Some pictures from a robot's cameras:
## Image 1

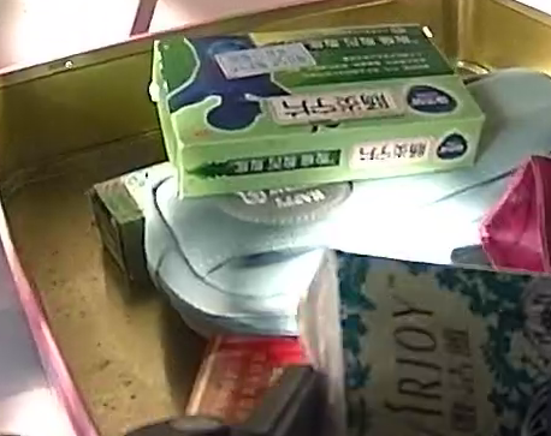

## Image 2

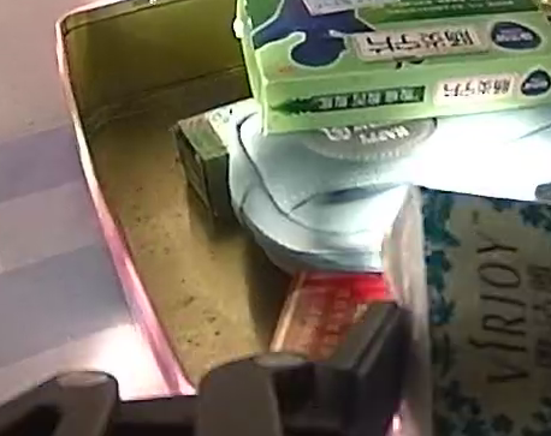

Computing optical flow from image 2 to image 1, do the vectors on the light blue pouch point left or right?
left
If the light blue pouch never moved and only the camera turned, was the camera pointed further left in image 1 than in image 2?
no
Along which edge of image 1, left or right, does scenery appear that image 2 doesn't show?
right
